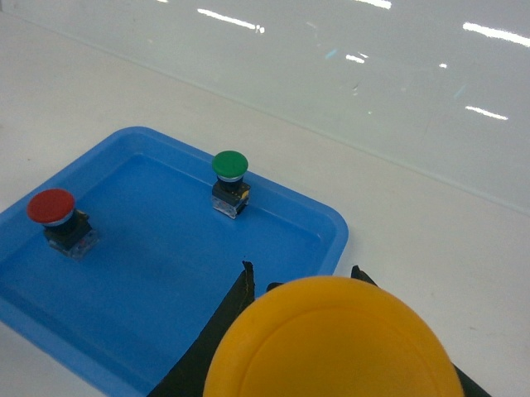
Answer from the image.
Operator: Any idea how wide the green button at [230, 165] is?
a: 3.7 centimetres b: 6.0 centimetres c: 2.3 centimetres
Robot: a
Operator: Let me know the depth of the red button at [48, 207].
a: 29.5 centimetres b: 15.0 centimetres
Robot: a
Operator: Can you tell how far the green button at [230, 165] is from the camera?
a: 22.1 centimetres b: 34.5 centimetres
Robot: b
